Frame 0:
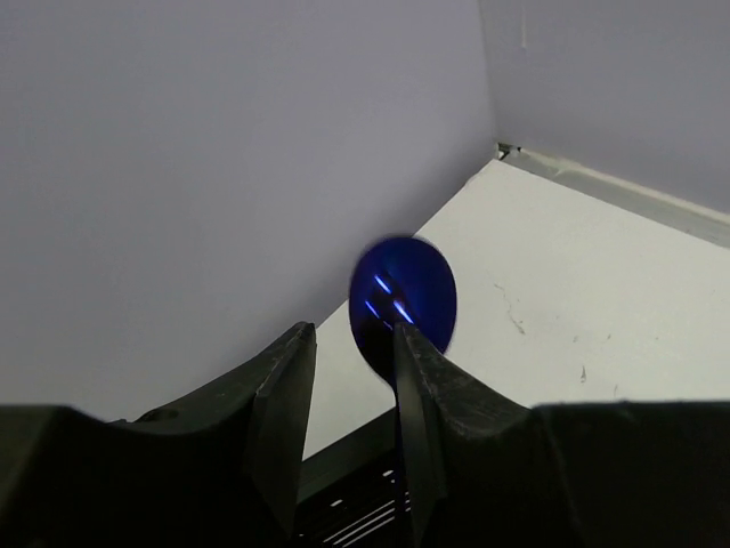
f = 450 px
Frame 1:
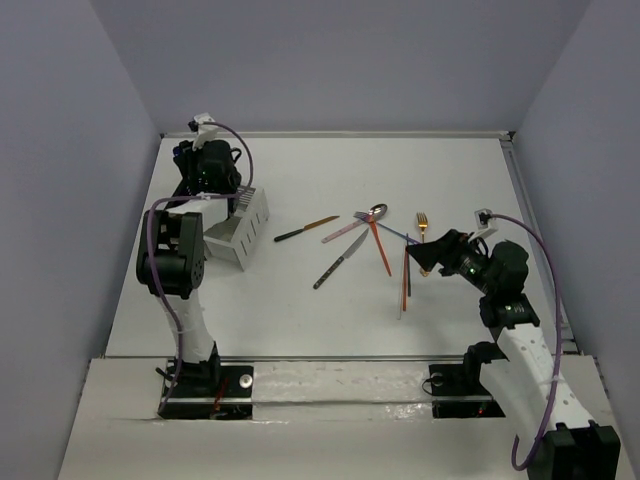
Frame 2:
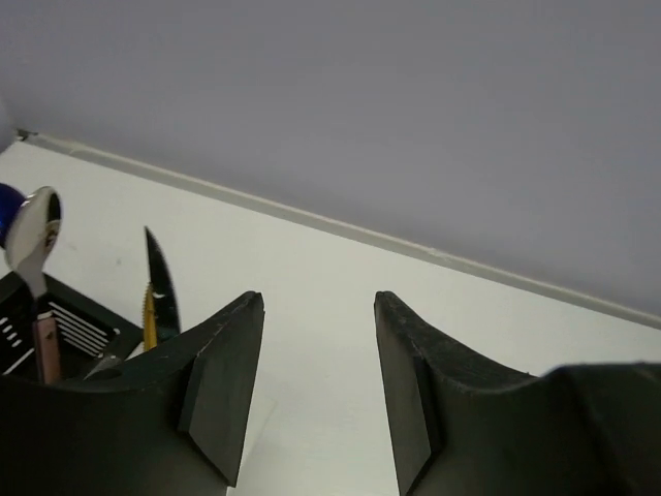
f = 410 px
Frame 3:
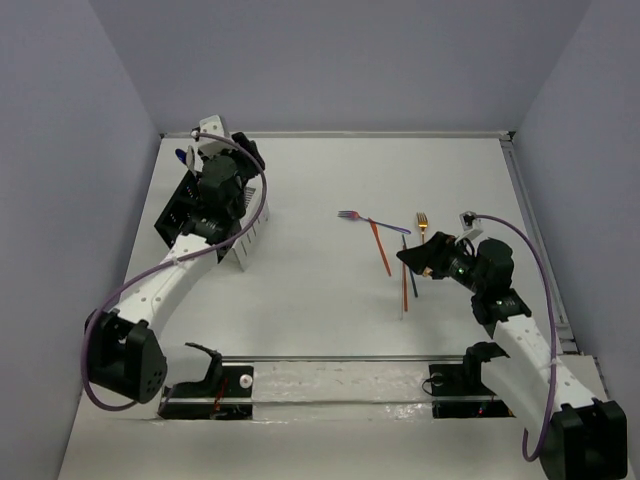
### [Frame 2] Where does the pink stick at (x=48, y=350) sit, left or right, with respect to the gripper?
left

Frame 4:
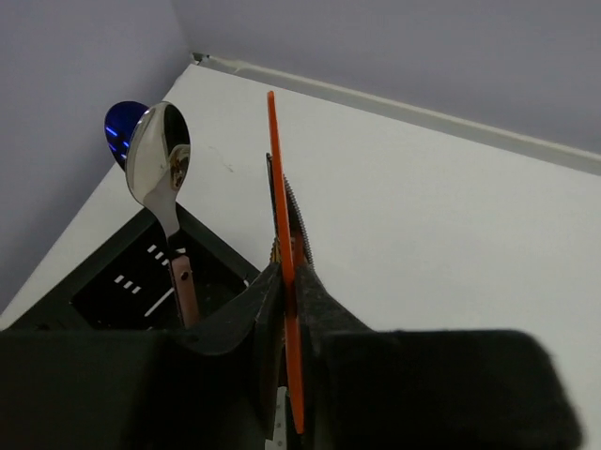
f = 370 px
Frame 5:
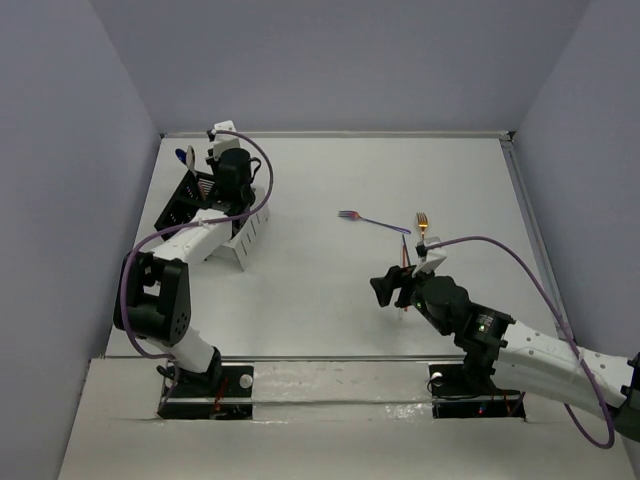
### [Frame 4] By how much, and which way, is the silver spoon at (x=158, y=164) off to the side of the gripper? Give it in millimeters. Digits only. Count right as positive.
-75

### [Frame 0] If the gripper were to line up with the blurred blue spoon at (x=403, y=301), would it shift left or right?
right

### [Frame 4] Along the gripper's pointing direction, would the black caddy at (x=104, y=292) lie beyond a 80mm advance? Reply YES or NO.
NO

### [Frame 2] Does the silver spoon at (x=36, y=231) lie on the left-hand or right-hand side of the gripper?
left

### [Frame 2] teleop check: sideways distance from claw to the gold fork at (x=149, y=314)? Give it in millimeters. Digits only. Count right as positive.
-109

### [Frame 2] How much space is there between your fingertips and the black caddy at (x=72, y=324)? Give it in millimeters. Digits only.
257

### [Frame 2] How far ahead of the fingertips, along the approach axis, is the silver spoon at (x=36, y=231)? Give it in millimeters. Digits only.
99

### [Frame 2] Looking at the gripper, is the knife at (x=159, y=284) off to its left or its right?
left

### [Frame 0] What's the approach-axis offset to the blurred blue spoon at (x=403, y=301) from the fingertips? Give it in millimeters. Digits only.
15

